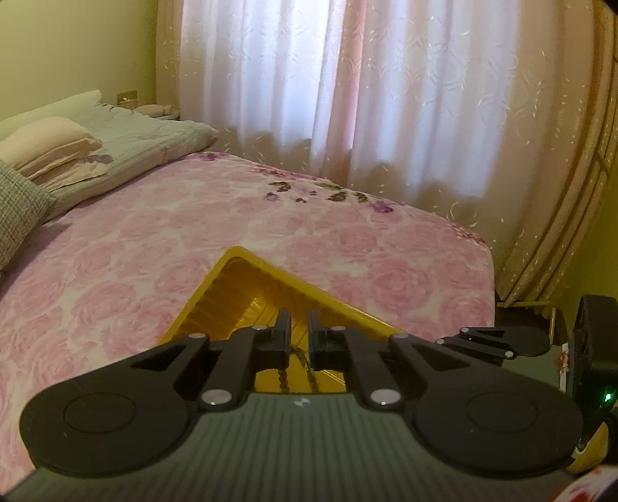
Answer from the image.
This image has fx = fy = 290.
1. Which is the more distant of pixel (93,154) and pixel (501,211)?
pixel (501,211)
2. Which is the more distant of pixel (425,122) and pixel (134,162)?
pixel (425,122)
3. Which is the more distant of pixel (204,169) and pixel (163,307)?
pixel (204,169)
